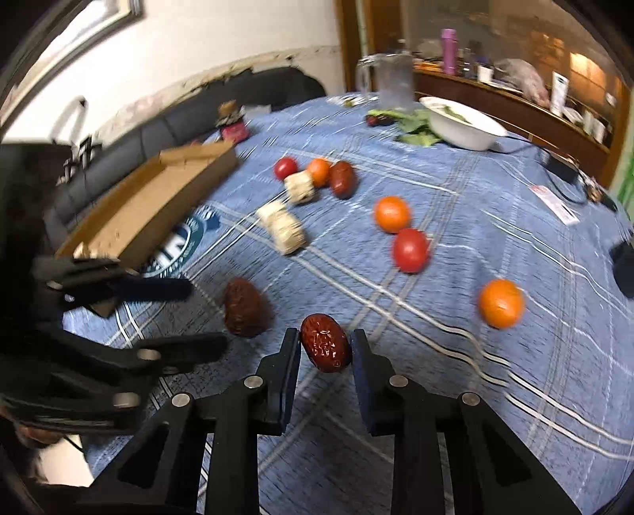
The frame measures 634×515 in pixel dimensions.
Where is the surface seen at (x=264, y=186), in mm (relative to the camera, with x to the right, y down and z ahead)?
(-72, -105, 280)

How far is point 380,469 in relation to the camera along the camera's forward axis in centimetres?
9.3

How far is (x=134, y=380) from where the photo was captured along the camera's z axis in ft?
0.223

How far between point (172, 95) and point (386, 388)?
156.5 cm

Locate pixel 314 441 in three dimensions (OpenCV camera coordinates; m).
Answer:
(-0.005, 0.091, 0.108)

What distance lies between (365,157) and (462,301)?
0.225 meters

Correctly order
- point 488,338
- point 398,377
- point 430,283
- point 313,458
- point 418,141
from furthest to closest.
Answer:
point 418,141, point 430,283, point 488,338, point 313,458, point 398,377

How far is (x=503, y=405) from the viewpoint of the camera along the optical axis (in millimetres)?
101

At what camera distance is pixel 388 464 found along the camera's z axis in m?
0.094

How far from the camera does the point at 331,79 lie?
127.9cm

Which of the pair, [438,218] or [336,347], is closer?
[336,347]

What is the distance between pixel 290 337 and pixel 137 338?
155 mm

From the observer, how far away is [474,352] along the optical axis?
12.6 centimetres

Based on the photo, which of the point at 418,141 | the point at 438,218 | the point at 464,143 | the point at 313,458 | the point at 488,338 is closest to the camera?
the point at 313,458

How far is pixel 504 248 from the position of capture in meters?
0.176

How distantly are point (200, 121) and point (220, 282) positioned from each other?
1.185m

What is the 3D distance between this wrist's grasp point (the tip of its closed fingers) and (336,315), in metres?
0.033

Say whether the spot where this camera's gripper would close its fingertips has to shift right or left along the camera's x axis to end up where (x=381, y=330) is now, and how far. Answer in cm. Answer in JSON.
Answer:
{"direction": "right", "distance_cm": 3.6}

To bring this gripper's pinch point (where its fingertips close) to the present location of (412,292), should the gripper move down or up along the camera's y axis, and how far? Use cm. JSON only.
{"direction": "up", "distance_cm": 2.2}

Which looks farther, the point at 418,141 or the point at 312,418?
the point at 418,141

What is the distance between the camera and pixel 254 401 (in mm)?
71

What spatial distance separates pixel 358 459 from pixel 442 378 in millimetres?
66

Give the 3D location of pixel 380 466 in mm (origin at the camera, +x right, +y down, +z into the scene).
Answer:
(30, 101, 94)

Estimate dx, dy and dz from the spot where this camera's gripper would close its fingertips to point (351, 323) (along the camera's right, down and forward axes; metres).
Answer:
(0.017, -0.004, 0.026)

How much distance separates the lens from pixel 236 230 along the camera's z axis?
0.753 feet

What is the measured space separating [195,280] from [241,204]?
110mm

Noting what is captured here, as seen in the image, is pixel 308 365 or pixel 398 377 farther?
pixel 308 365
